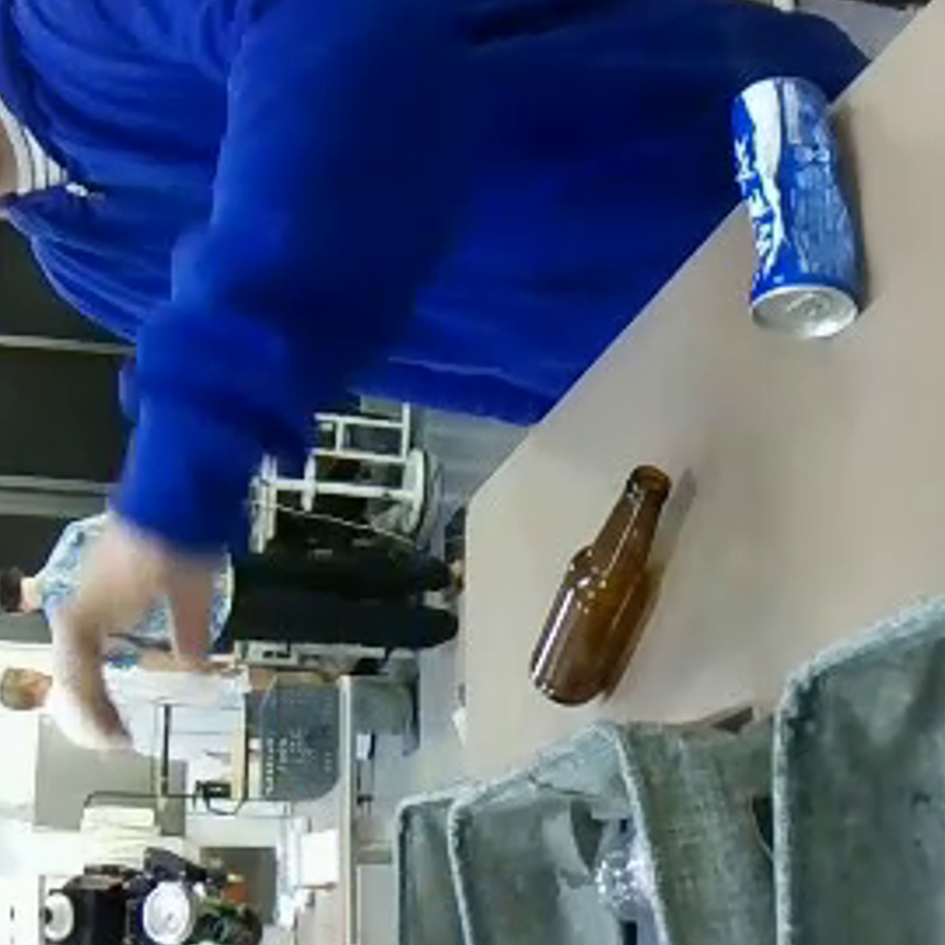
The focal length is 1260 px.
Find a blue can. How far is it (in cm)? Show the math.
Location: (785, 131)
Endpoints: (749, 213), (843, 202)
Span in pixels = √((843 − 749)² + (213 − 202)²) = 95 px
Physical span ≈ 4.6 cm
Depth = focal length × physical span / span in pixels = 1260 × 4.6 / 95 = 61.0 cm
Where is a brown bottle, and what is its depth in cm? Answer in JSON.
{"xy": [596, 610], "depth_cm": 81.6}
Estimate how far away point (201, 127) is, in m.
0.733
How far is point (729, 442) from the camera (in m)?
0.722
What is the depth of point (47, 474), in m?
5.181
